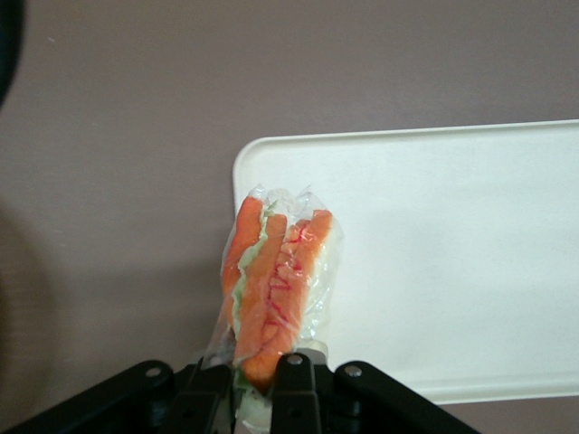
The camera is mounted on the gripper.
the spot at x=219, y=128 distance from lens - 33.8 centimeters
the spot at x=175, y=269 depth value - 34.2 centimeters
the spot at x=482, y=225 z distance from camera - 34.1 centimeters
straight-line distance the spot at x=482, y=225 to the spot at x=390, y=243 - 9.3 centimeters
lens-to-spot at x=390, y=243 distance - 34.0 centimeters
